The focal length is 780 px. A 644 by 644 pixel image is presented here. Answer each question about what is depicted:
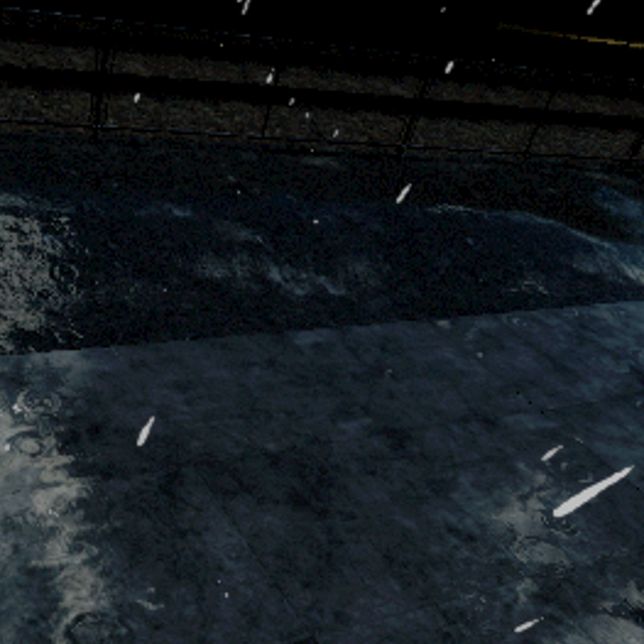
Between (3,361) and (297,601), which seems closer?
(297,601)

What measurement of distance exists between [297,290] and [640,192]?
7010 mm

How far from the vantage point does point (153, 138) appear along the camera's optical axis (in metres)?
9.42

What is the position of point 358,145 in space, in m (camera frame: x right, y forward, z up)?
(0.34, 11.15, 2.12)

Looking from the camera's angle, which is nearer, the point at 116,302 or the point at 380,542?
the point at 380,542

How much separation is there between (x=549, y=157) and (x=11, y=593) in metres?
11.3

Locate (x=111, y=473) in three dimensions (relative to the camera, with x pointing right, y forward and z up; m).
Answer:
(-1.10, 3.97, -0.78)

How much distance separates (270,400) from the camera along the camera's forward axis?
506 centimetres

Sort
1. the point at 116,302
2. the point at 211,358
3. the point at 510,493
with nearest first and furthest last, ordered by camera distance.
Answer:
the point at 510,493, the point at 211,358, the point at 116,302

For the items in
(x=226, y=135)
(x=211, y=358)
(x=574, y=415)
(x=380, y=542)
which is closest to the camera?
(x=380, y=542)

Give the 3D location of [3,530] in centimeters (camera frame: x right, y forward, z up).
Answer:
(-148, 338, -95)

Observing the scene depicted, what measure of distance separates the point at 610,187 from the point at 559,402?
722 cm

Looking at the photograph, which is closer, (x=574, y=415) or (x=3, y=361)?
(x=3, y=361)

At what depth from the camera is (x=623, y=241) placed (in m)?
11.0

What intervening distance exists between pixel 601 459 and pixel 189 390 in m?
2.73

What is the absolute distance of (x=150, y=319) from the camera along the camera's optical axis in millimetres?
6475

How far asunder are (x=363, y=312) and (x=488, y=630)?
165 inches

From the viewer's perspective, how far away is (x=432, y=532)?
4.35 metres

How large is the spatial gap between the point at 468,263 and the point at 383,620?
5.94 metres

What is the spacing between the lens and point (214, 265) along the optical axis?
743 cm

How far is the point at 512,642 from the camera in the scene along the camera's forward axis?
379cm

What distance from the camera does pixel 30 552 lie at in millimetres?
3310

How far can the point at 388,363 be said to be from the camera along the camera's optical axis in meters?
5.94
